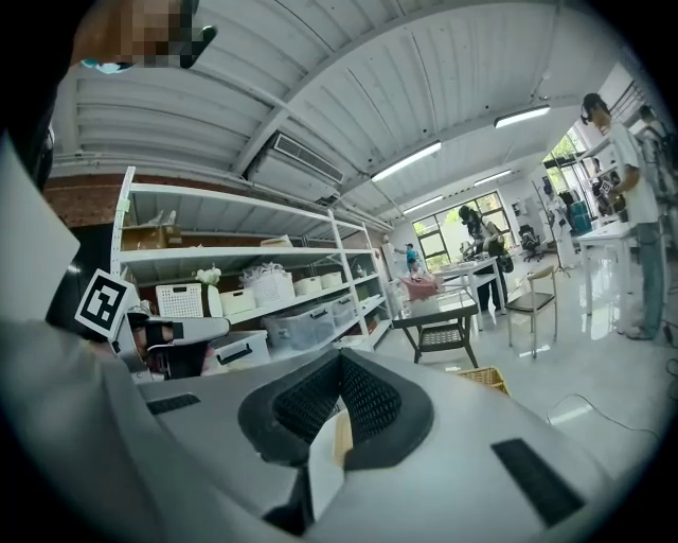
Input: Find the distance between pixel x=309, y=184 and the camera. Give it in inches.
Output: 85.4 in
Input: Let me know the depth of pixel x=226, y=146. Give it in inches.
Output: 53.0 in
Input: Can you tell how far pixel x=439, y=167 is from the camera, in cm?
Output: 289.3 cm
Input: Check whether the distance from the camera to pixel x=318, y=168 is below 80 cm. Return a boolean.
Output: False
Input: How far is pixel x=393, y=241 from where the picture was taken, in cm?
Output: 517.8 cm
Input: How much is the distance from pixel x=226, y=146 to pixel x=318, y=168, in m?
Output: 1.184 m
